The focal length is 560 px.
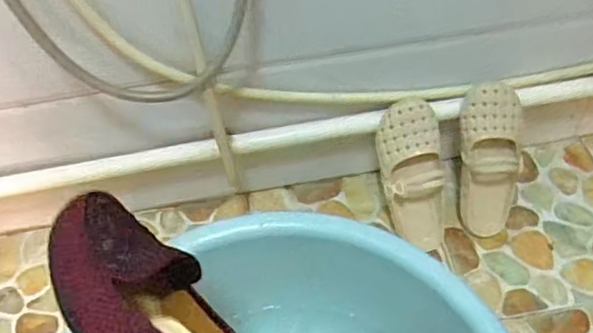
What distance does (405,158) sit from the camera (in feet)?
2.644

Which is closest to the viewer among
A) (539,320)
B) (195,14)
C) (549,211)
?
(195,14)

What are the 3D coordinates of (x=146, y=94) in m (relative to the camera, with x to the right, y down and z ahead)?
(-0.181, -0.088, 0.682)

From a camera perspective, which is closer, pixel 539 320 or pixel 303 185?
pixel 539 320

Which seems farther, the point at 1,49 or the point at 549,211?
the point at 549,211

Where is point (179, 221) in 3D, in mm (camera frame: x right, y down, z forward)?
(-199, 93, 960)

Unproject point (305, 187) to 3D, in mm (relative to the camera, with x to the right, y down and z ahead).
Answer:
(16, 37, 987)

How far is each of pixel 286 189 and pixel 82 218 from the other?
63.2 centimetres

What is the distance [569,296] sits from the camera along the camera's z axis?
81.6 cm

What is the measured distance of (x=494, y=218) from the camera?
0.860m

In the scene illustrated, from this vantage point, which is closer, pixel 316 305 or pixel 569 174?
pixel 316 305

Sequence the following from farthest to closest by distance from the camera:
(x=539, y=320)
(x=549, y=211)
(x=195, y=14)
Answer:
1. (x=549, y=211)
2. (x=539, y=320)
3. (x=195, y=14)

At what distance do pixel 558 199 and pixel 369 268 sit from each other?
0.484 metres

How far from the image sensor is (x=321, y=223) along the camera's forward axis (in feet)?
1.870

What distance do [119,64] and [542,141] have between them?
692 mm

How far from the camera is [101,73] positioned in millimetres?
699

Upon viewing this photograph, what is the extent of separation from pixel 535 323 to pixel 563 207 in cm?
20.9

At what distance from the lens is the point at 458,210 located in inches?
35.55

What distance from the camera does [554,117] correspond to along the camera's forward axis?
0.939 metres

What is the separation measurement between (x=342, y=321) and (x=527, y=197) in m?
0.462

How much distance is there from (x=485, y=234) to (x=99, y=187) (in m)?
0.657

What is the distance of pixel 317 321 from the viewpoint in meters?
0.655

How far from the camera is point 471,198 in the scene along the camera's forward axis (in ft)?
2.771
